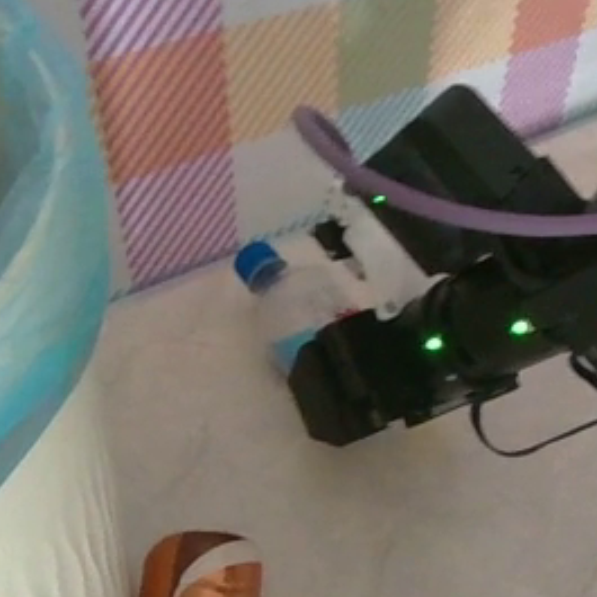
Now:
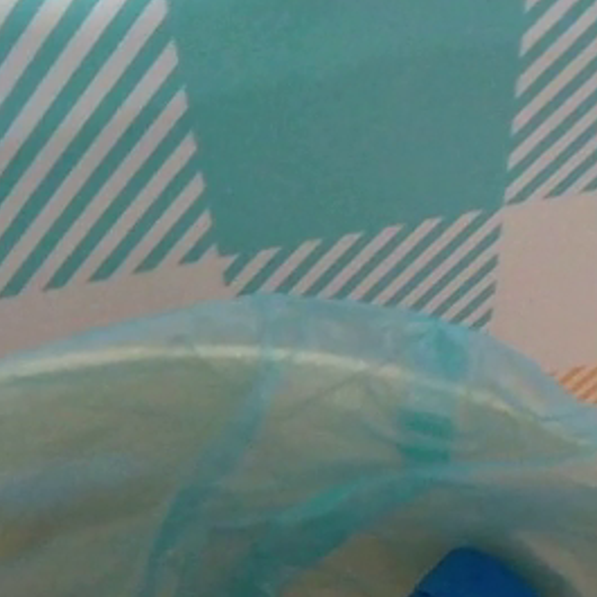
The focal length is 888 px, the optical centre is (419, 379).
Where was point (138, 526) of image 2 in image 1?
out of view
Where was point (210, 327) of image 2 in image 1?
out of view
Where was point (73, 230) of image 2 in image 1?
out of view
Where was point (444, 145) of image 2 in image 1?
out of view
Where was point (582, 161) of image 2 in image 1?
out of view
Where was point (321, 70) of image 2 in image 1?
out of view
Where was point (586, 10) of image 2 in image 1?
out of view
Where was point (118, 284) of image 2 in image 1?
out of view
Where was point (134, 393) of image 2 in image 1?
out of view
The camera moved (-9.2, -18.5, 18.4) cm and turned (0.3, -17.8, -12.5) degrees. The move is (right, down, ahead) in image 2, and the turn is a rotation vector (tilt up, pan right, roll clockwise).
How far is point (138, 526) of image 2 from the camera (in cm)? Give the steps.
Same point in image 1: out of view, so can't triangulate
Estimated depth ≈ 19.9 cm
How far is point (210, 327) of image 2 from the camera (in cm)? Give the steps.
Same point in image 1: out of view, so can't triangulate
Estimated depth ≈ 17.2 cm
